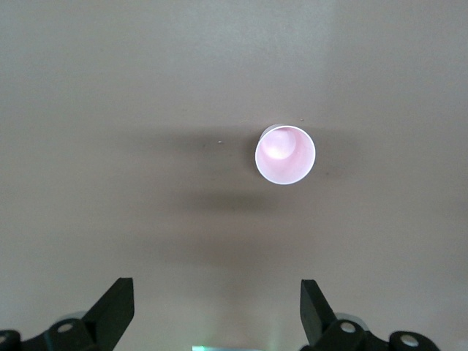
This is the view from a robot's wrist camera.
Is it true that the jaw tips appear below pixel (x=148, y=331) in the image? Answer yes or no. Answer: No.
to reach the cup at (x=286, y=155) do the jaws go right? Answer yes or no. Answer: Yes.
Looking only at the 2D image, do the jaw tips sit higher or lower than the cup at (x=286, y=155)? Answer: Lower.
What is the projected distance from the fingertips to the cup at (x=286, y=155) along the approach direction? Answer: About 11.3 in.
